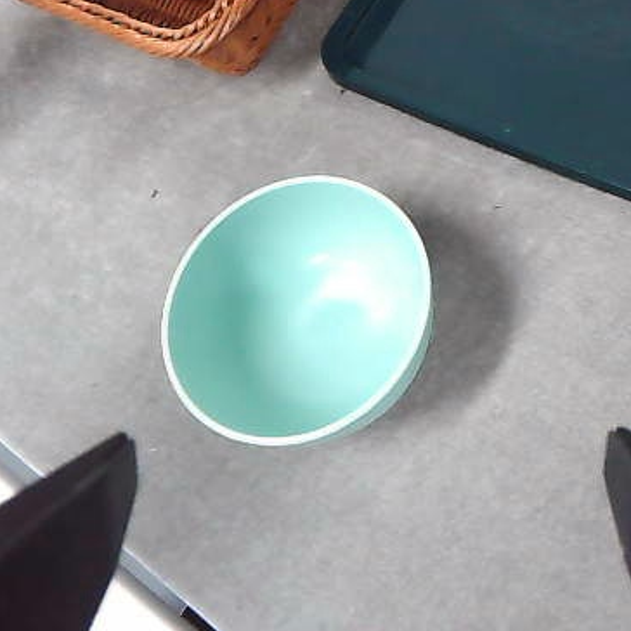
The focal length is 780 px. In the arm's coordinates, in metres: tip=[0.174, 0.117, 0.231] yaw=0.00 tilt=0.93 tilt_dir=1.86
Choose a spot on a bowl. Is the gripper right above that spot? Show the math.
Bowl: pixel (297, 321)
Spot straight below the gripper: (559, 601)
Gap right in the image ~ -0.111 m
Gap up in the image ~ 0.127 m
Image right, in the arm's axes = (cos(yaw), sin(yaw)) = (cos(0.00), sin(0.00)) = (1.000, 0.000)
Image up, in the arm's axes = (-sin(yaw), cos(yaw)) = (0.000, 1.000)
Move = gap right * image right + gap up * image up = -0.111 * (1.000, 0.000) + 0.127 * (0.000, 1.000) = (-0.111, 0.127) m
Goal = tip + move = (0.174, 0.117) + (-0.111, 0.127) = (0.063, 0.244) m
Length of the move = sqrt((-0.111)**2 + 0.127**2) = 0.169 m
Lined up (within 0.02 m)? 0.169 >= 0.02, so no
